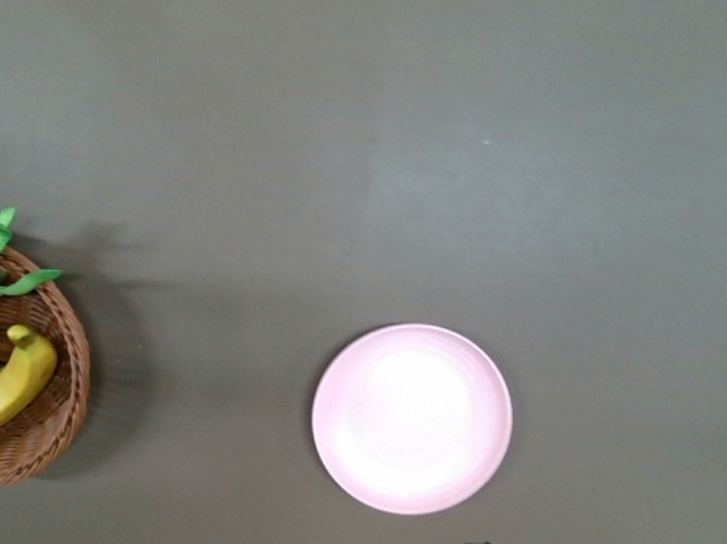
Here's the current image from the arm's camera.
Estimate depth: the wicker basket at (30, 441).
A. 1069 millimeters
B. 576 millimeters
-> B.
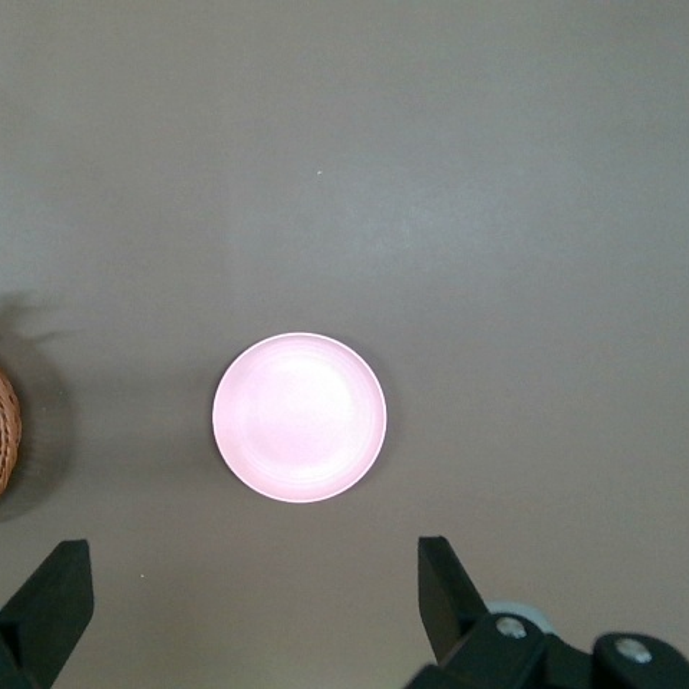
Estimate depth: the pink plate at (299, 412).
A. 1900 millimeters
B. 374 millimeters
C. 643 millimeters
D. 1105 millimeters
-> C.
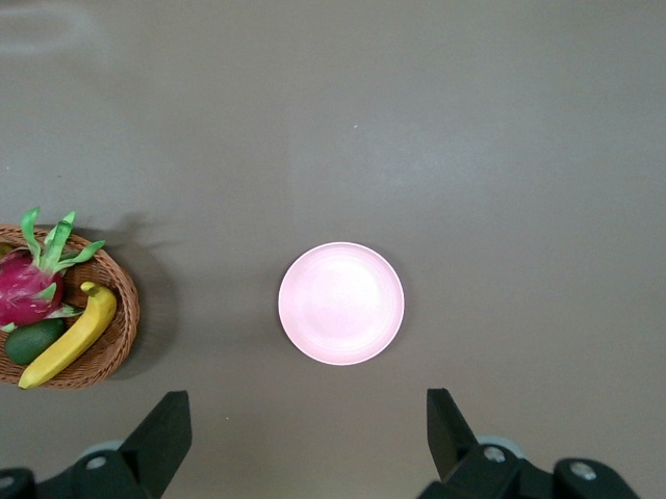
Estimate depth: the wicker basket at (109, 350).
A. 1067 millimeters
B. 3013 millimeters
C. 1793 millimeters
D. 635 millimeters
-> D.
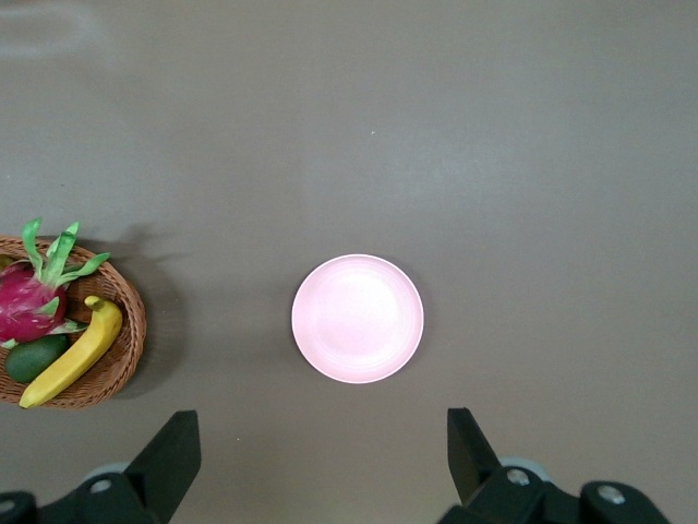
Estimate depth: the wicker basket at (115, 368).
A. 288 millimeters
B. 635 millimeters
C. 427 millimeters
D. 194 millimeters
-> B.
